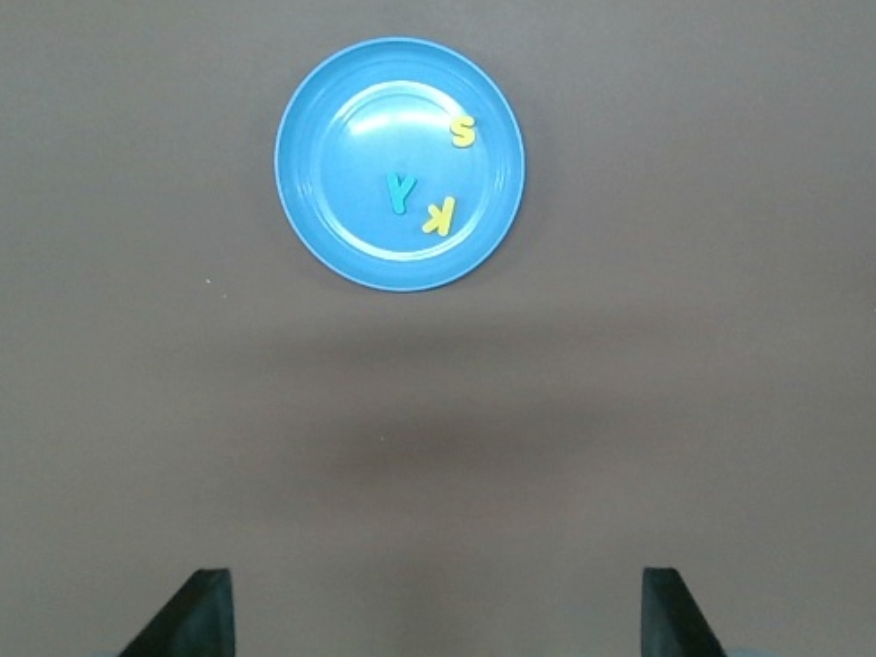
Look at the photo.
Query: Planning a pinch grasp: is the blue plate seen at x=400, y=156 narrower than the 100 millimeters finger gap?
Result: No
Query: Depth reading at the blue plate seen at x=400, y=156?
Result: Around 565 millimeters.
